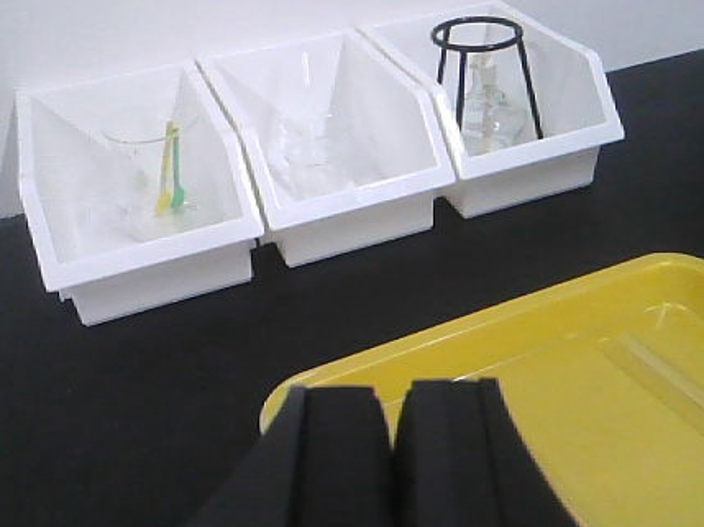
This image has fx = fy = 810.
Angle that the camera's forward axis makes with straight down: 55°
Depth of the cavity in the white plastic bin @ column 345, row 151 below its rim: 10.5 cm
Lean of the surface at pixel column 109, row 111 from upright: 12°
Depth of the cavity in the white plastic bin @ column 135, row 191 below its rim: 9.7 cm
